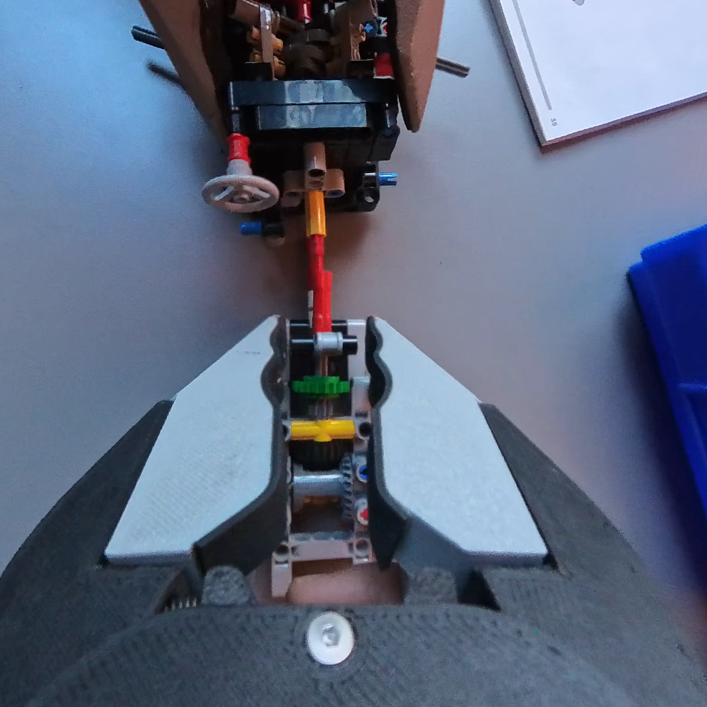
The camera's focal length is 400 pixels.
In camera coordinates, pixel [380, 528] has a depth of 2.9 in.
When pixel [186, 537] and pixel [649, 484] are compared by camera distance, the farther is pixel [649, 484].
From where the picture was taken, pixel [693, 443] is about 8.0 in away.
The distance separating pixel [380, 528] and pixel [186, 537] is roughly 1.3 in.
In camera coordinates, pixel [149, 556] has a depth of 2.4 in.
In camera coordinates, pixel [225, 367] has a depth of 4.1 in.
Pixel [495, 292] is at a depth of 7.8 in.
